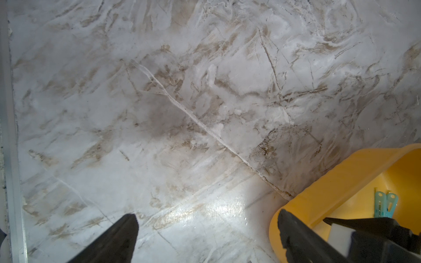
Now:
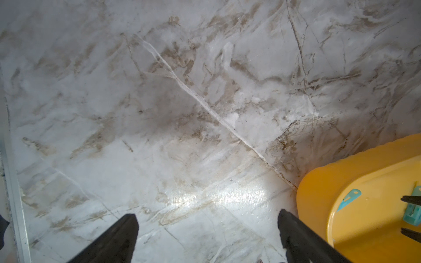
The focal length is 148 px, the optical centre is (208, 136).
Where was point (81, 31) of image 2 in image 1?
[86, 58]
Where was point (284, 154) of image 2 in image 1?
[266, 159]
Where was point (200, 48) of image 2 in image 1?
[188, 70]
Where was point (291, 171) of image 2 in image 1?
[273, 175]
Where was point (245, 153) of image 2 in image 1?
[231, 159]
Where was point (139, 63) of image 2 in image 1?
[135, 83]
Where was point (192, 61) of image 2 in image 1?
[181, 80]
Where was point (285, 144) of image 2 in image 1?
[266, 150]
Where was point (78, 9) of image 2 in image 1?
[84, 41]
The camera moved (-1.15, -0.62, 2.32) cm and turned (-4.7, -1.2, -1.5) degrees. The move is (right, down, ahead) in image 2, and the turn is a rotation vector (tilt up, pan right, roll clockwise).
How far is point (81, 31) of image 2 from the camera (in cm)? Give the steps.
Match in image 1: (86, 58)
Lens distortion: small, but non-square pixels can throw off triangulation
Depth by eye ≈ 16.0 cm
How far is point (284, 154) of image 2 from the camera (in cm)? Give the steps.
Match in image 1: (266, 159)
Lens distortion: small
With the camera's turn undone = (266, 159) rotated by (4.7, 1.2, 1.5) degrees = (269, 148)
Disparity in x = 269 − 284 = -15 px
Pixels from centre = 269 − 208 = 61 px
Depth = (focal length × move right − pixels from centre × move ahead) / disparity = (148 × (-1.15) − 61 × 2.32) / (-15) = (-170.2 − 141.52) / (-15) = -311.72 / (-15) = 20.8 cm
